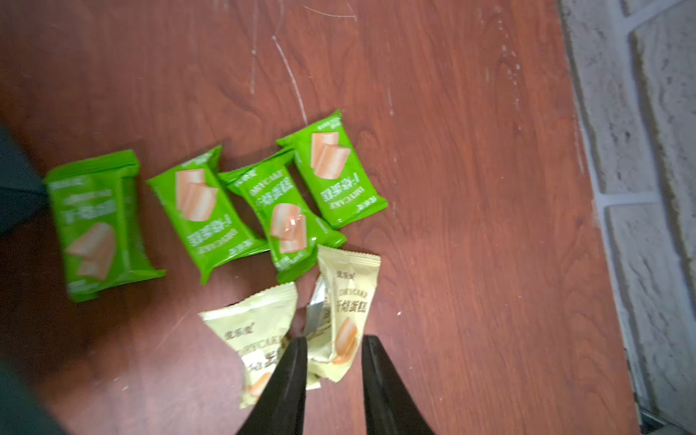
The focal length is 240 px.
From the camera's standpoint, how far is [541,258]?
210 mm

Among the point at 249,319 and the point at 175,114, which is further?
the point at 175,114

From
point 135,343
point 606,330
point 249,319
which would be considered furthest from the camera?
point 606,330

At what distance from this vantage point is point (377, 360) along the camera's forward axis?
0.273ft

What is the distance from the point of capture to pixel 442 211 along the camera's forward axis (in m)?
0.194

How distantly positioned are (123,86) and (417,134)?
0.688 ft

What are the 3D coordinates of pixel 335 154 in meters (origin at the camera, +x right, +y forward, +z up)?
(-0.002, 0.166, 0.038)

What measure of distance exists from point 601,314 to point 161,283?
363 millimetres

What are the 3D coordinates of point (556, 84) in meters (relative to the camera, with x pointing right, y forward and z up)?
(0.198, 0.220, 0.110)

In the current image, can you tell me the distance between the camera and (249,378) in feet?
0.448

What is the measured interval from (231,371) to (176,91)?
0.183 m

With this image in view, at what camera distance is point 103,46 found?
0.532 feet

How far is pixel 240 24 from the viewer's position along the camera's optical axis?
17.5 centimetres

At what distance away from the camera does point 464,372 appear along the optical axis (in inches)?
7.62

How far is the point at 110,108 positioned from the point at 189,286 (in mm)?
122

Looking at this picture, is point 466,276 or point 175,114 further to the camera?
point 466,276

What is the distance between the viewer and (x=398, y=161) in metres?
0.190
